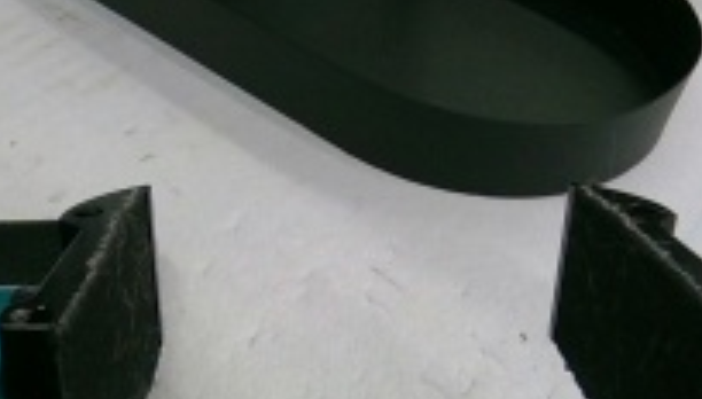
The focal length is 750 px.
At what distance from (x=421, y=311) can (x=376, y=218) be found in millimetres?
37

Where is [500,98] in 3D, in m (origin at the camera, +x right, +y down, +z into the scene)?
(0.055, -0.037, 0.288)

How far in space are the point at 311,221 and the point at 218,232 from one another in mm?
28

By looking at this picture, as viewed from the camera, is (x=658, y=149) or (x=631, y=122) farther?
(x=658, y=149)

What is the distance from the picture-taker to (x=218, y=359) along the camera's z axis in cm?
18.7

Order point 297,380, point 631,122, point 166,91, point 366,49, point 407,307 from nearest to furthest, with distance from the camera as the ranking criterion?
1. point 297,380
2. point 407,307
3. point 631,122
4. point 166,91
5. point 366,49

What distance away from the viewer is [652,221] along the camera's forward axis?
0.324 ft

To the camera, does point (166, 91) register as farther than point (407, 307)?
Yes

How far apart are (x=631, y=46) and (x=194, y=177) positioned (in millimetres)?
191

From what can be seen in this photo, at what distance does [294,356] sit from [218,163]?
0.260 ft

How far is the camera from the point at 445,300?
211 mm

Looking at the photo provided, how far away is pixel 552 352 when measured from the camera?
0.201 meters

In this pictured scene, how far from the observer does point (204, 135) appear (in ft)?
0.831

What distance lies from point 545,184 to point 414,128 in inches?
1.81

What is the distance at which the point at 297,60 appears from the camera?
0.248 m

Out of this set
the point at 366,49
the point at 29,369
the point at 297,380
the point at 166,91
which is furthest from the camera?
the point at 366,49

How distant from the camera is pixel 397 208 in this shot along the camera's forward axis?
0.237 m

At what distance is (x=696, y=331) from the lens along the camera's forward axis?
0.081 m

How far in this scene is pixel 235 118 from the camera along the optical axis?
0.262 metres

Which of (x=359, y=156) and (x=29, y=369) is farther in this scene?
(x=359, y=156)

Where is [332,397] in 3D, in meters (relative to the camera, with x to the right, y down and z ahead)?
(-0.005, 0.049, 0.183)

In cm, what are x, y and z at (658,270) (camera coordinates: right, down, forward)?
(3.6, 0.8, 8.9)

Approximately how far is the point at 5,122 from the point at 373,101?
4.84 inches
